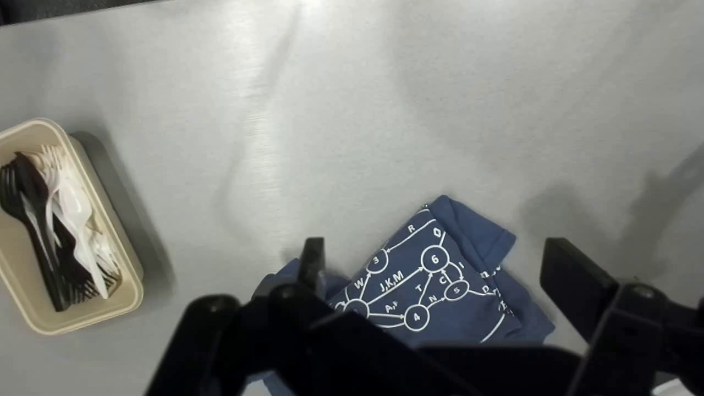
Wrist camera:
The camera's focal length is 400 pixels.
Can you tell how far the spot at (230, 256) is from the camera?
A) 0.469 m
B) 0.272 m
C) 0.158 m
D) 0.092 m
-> A
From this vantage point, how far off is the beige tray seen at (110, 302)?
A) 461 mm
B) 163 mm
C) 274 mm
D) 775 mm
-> A
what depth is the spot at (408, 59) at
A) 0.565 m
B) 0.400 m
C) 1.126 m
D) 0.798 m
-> B
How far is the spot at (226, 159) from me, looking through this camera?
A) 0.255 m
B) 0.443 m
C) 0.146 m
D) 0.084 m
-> B
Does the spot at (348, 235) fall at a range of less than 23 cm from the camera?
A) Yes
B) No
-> B
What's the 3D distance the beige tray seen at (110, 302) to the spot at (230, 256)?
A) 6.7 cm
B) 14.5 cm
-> B
